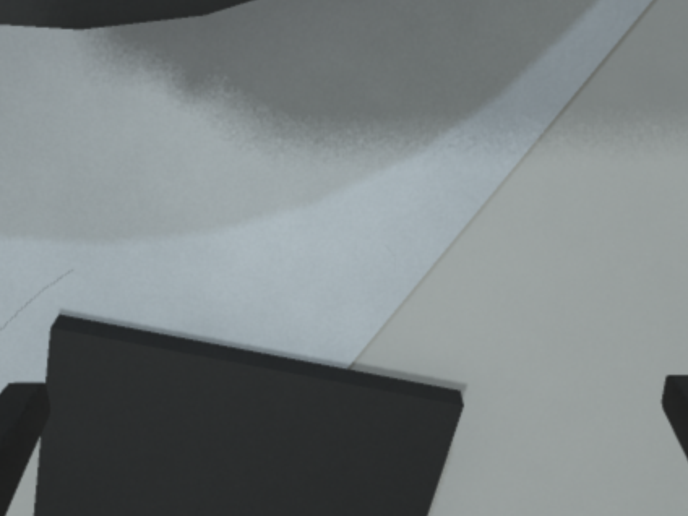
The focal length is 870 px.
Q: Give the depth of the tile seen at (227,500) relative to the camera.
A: roughly 8.1 in
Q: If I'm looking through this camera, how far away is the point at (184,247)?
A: roughly 7.4 in
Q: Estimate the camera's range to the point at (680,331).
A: roughly 7.7 in
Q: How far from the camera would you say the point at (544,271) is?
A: roughly 7.5 in
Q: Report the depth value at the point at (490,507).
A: roughly 8.5 in
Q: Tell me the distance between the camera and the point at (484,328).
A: roughly 7.7 in
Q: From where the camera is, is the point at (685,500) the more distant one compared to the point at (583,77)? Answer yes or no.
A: yes
